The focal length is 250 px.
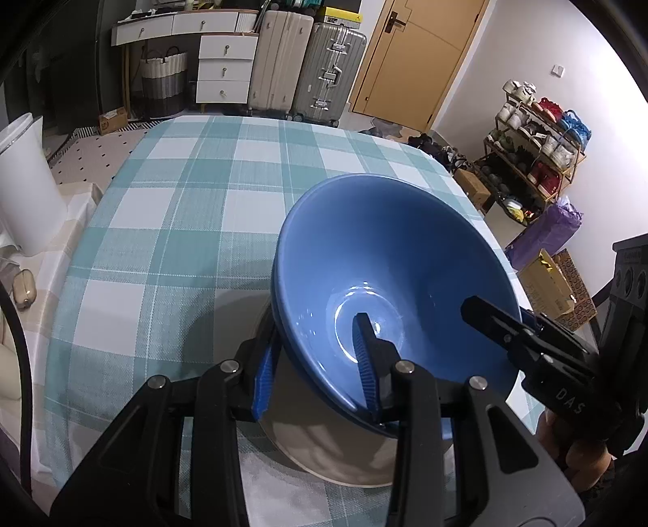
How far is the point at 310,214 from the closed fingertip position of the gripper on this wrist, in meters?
0.064

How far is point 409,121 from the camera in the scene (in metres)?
2.533

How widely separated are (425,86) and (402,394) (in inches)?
122.40

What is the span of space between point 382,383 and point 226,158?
0.442 meters

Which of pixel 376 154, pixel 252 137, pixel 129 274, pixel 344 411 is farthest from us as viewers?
pixel 376 154

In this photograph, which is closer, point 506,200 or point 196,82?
point 506,200

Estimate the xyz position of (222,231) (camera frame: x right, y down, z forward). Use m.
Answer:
(-0.122, -0.029, 0.306)

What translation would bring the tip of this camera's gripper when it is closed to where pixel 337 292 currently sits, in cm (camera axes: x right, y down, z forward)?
(1.7, -0.4, 6.1)

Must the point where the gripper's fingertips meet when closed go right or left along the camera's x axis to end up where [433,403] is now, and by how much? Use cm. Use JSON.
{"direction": "right", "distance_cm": 3.4}

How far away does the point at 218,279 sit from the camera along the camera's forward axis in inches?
10.35

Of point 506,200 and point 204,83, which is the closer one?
point 506,200

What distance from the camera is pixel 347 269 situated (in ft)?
0.651

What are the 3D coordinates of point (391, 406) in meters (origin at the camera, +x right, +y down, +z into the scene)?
(0.024, 0.048, 0.065)

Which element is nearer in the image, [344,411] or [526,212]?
[344,411]

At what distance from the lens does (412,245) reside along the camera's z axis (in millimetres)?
212

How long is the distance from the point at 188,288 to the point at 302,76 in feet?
6.101

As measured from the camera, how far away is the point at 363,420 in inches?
3.23

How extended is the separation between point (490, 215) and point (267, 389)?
180.3cm

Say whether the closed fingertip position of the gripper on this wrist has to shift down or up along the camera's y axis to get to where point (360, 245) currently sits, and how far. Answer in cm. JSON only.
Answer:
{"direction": "up", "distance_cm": 4.2}

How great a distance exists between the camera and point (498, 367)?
13.4cm

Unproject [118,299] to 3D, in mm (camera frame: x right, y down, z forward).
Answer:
(-220, 51, 207)

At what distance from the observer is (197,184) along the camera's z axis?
0.349 metres

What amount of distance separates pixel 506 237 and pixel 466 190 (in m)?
0.527

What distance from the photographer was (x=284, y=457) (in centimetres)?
16.6

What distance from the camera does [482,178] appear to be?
5.672 feet

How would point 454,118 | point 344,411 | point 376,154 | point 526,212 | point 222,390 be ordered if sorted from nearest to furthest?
point 222,390, point 344,411, point 376,154, point 526,212, point 454,118

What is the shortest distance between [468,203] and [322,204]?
603 mm
